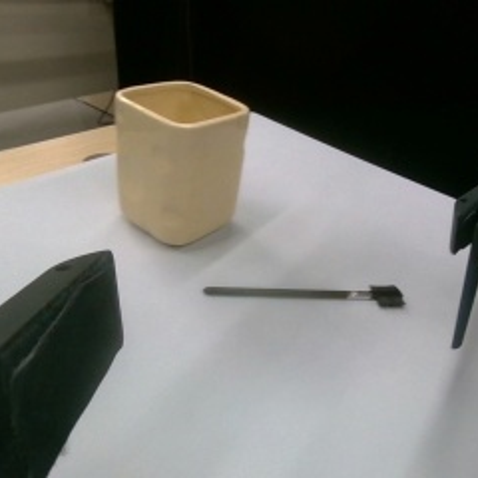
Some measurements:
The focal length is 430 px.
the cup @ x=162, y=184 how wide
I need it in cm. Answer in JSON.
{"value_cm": 9.6}

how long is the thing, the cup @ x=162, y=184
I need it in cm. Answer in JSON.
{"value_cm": 13.7}

